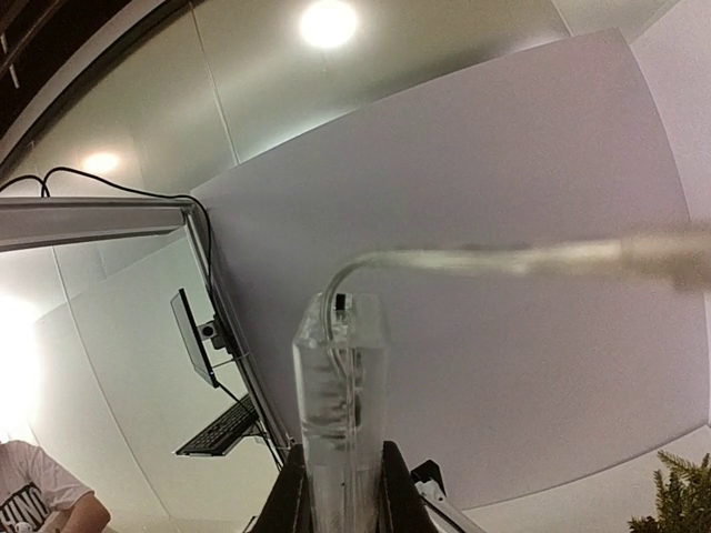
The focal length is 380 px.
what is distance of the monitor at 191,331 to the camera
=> Approximately 70.9 cm.
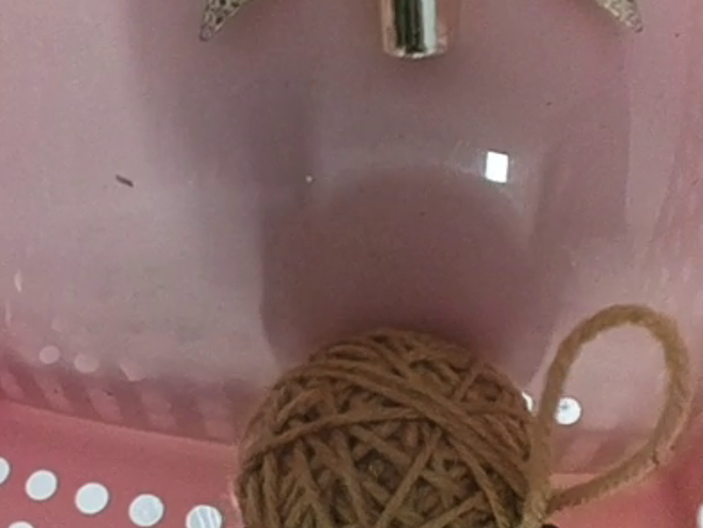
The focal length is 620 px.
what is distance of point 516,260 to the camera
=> Approximately 10.4 cm.
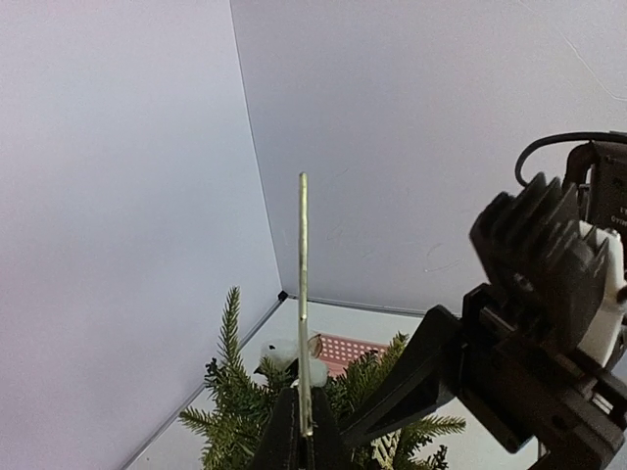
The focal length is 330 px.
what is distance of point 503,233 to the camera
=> Approximately 7.8 cm.
